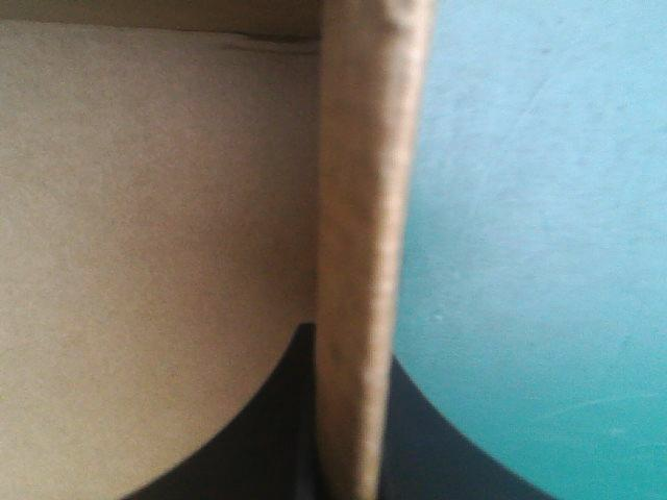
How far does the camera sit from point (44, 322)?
17.8 centimetres

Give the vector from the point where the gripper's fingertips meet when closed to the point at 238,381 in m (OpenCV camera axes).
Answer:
(-0.035, 0.023, 0.061)

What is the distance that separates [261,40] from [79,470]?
166 mm

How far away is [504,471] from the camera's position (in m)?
0.066

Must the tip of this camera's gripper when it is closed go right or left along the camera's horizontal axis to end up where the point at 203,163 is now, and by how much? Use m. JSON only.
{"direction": "left", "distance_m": 0.043}

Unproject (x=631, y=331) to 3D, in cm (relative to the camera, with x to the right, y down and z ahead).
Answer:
(10.5, 3.7, 18.3)

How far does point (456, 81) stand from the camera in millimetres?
160

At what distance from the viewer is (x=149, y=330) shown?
0.180 meters

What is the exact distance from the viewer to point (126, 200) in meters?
0.169

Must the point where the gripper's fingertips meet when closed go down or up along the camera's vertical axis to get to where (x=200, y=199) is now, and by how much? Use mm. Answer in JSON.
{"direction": "up", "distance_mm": 41}

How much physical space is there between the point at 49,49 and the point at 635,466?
250mm

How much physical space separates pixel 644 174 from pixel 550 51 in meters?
0.051

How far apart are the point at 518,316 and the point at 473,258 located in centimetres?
2.7

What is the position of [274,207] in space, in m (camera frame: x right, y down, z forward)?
(-0.019, -0.006, 0.170)

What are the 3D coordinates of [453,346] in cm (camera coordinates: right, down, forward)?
(4.3, 4.3, 18.4)

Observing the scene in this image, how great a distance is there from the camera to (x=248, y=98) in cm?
16.0

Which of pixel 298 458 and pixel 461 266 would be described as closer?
pixel 298 458

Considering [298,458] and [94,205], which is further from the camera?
[94,205]

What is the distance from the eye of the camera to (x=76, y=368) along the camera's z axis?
0.183 meters

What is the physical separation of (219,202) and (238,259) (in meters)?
0.021

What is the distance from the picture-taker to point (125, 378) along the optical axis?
0.602 feet

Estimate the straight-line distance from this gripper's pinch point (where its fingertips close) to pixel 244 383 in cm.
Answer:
7.3

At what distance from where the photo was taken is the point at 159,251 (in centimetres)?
17.4
